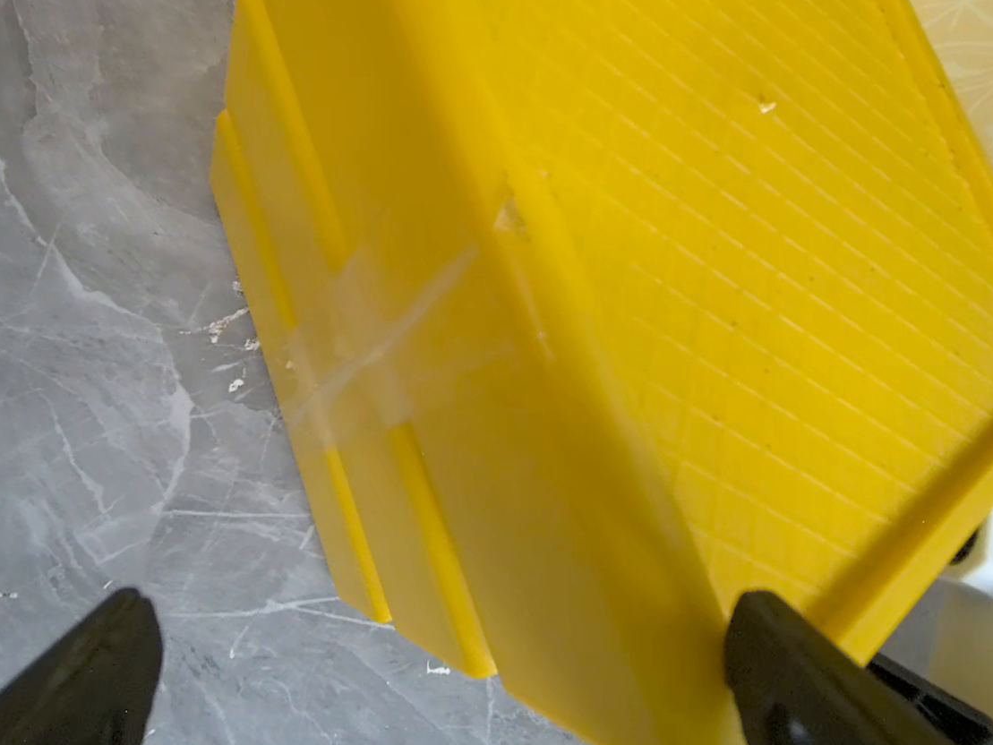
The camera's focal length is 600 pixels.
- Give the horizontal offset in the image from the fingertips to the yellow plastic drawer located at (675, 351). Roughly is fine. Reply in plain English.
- I need to move sideways to line up with the yellow plastic drawer located at (675, 351), and the move is 5 cm right.
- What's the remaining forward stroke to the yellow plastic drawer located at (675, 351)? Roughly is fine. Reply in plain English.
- Depth-wise, along the approach, the yellow plastic drawer located at (675, 351) lies in front of the fingers by 4 cm.
